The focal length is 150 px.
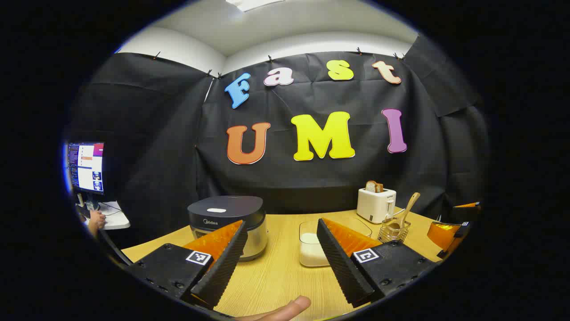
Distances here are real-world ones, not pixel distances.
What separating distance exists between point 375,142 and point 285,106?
0.56 metres

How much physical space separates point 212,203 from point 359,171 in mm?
666

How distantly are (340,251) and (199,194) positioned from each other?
3.335 feet

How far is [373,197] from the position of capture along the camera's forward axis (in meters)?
0.49

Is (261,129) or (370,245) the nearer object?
(370,245)

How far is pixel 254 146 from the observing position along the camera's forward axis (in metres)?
0.81

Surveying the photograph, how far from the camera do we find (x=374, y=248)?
64 millimetres

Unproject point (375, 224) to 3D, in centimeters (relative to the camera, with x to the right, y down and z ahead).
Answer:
(38.1, 29.9, 44.9)

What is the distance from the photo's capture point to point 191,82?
31.35 inches

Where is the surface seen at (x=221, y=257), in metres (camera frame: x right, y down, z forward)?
(-0.044, 0.075, 0.070)

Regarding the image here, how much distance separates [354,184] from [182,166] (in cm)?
107.1

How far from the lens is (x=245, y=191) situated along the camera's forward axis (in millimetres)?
787

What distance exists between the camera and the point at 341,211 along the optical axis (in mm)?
702

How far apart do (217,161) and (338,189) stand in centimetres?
74.1

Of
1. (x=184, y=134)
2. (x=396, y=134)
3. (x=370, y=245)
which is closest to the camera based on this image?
(x=370, y=245)

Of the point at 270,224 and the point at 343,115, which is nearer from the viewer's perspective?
the point at 270,224

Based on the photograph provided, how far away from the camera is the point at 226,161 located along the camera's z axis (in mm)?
829

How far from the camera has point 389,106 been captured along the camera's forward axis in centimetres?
57.7

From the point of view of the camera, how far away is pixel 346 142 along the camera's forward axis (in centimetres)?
66.9

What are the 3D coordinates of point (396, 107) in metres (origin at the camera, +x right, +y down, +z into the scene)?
(0.638, -0.357, 0.558)

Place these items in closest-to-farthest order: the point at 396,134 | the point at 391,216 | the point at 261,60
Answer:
the point at 391,216 < the point at 396,134 < the point at 261,60

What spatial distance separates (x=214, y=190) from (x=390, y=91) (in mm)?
1367

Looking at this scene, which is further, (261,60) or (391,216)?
(261,60)
